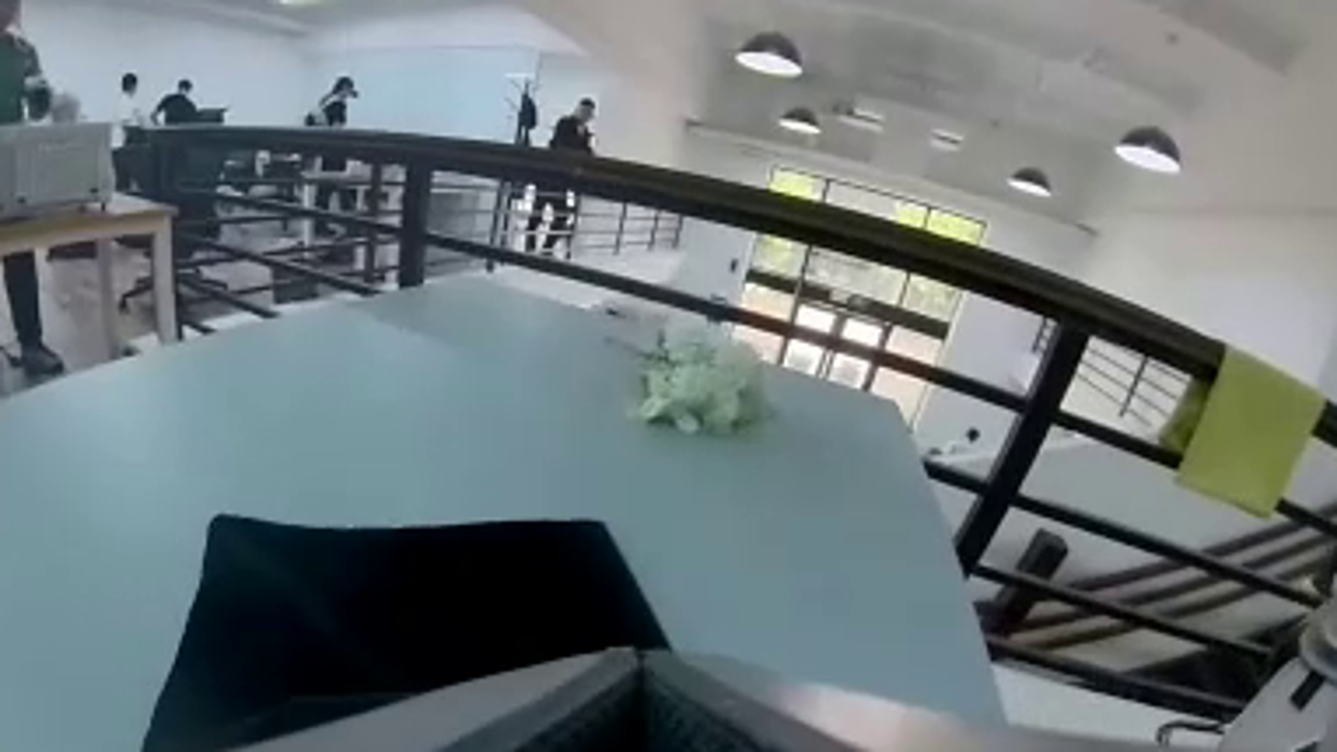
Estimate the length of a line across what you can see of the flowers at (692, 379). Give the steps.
True size ≈ 12.9 cm
Edge pixels: (642, 379), (761, 379)
Size in the image = 761 − 642 = 119 px
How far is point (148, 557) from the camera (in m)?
0.233
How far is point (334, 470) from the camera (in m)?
0.352
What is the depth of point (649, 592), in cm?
30.9
